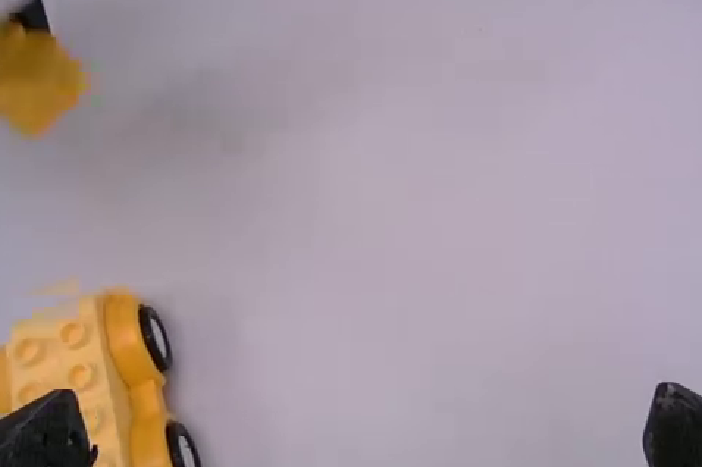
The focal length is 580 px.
* **gap fingertips the yellow car (mm):** 140
